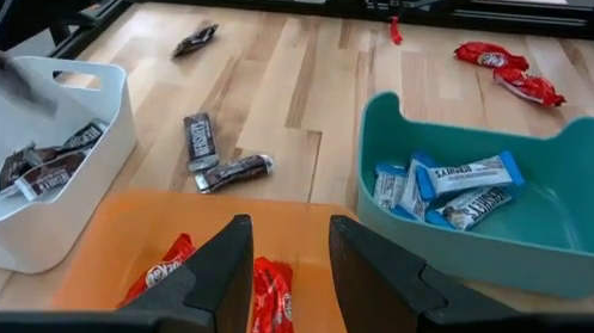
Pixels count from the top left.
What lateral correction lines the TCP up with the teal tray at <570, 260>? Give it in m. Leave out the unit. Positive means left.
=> -0.181
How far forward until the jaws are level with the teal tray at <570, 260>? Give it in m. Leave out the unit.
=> 0.104
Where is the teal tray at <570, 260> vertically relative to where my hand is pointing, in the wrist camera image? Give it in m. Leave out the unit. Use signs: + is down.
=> +0.080
